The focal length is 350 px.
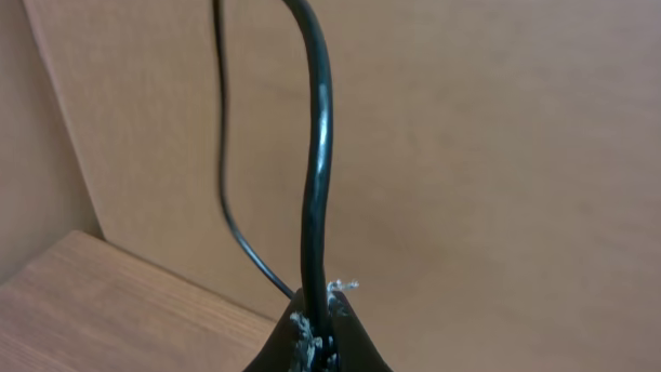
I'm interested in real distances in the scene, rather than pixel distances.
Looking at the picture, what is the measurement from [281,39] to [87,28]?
0.22m

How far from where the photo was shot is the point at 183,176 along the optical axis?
41.1 cm

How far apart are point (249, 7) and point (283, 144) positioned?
4.70 inches

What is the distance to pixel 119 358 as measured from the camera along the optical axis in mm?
432

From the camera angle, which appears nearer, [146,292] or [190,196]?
[190,196]

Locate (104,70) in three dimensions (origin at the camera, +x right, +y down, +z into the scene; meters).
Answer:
(-0.242, -0.123, 0.368)

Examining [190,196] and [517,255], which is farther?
[190,196]

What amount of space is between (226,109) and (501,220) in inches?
10.46

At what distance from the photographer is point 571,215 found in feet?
0.88

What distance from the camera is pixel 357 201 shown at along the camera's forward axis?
337 mm

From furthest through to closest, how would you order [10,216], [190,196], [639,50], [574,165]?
[10,216], [190,196], [574,165], [639,50]

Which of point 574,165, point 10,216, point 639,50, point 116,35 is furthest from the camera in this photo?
point 10,216

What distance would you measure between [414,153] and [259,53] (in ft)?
0.51

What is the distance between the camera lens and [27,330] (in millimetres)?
439

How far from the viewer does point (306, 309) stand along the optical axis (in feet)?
0.25

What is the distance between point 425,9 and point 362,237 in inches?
8.40

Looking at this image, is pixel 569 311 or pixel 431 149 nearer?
pixel 431 149

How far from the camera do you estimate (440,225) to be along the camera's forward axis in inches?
12.44

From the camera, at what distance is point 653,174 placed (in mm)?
232

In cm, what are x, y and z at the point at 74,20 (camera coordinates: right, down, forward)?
(-25.9, -16.8, 34.7)

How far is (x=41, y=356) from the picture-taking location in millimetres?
420

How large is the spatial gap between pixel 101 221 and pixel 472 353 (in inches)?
21.69

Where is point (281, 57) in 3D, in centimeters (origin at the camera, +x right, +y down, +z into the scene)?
(-4.0, -10.5, 28.7)
